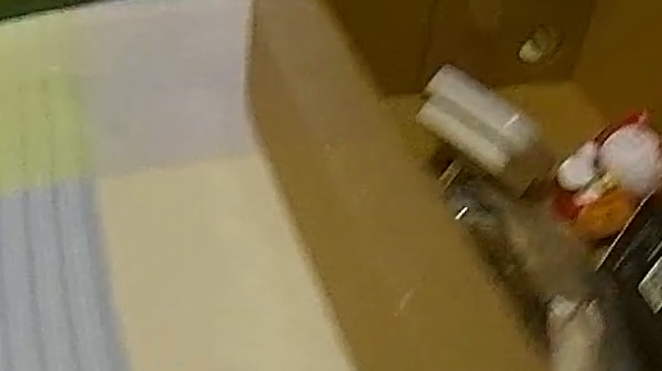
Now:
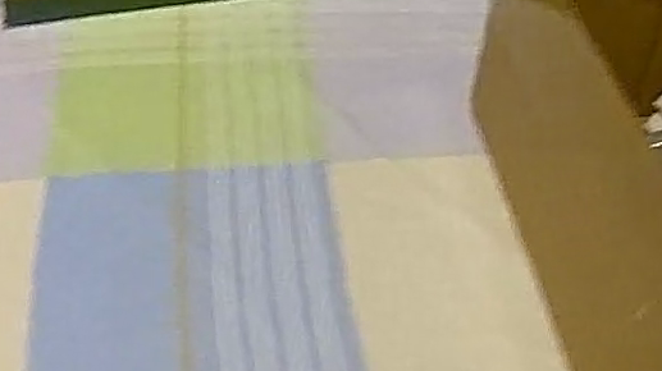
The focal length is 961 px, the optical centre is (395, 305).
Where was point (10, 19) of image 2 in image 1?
out of view
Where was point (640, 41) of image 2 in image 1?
[417, 18]
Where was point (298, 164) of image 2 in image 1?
[65, 184]
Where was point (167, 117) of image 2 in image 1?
out of view
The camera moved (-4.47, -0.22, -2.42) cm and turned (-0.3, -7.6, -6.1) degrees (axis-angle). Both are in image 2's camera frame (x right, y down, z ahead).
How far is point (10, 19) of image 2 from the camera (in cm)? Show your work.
In image 1: out of view, so can't triangulate
Depth ~ 53.7 cm
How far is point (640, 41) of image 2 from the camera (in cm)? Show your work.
In image 1: (417, 18)
Lens distortion: too large to triangulate
Depth ~ 52.2 cm
